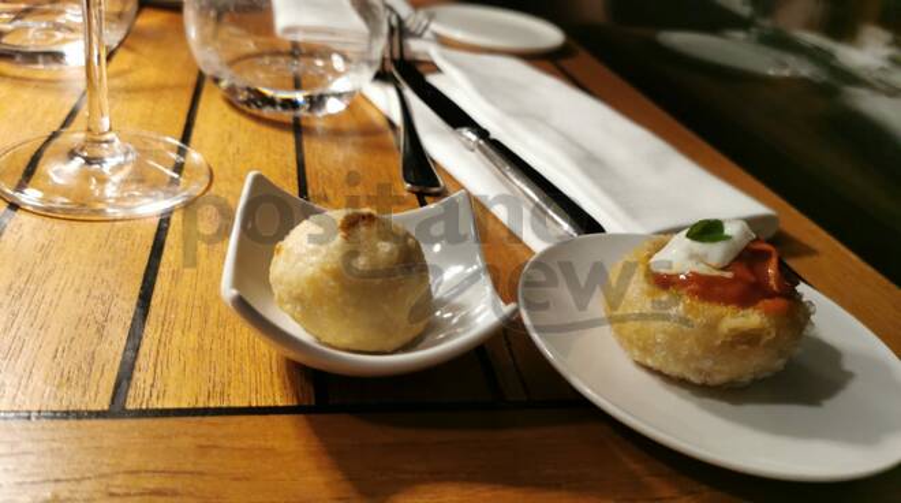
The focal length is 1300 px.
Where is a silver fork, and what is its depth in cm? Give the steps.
Pixel: (408, 133)
Edge pixels: (392, 12), (423, 193)
Size in the image = sqrt((423 - 392)^2 + (193 - 12)^2) = 184 px
True size: about 7.8 cm
Distance from the camera = focal length * true size / size in the image = 1300 * 7.8 / 184 = 55.1 cm
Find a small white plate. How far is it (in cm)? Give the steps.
Pixel: (442, 257)
Edge pixels: (227, 260), (513, 306)
Size in the image = sqrt((513 - 227)^2 + (306 - 260)^2) = 290 px
True size: about 9.6 cm
Distance from the camera = focal length * true size / size in the image = 1300 * 9.6 / 290 = 43.0 cm
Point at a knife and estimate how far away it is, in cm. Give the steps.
Pixel: (501, 157)
Edge pixels: (392, 59), (597, 231)
Size in the image = sqrt((597 - 392)^2 + (231 - 59)^2) = 268 px
True size: about 11.1 cm
Distance from the camera = focal length * true size / size in the image = 1300 * 11.1 / 268 = 53.8 cm
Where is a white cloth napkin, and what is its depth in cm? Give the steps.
Pixel: (569, 149)
Edge pixels: (369, 88), (774, 231)
Size in the image = sqrt((774 - 369)^2 + (231 - 88)^2) = 430 px
True size: about 18.9 cm
Distance from the camera = focal length * true size / size in the image = 1300 * 18.9 / 430 = 57.1 cm
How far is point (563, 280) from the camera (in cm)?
45.3
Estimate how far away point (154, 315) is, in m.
0.431
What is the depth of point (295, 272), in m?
0.409
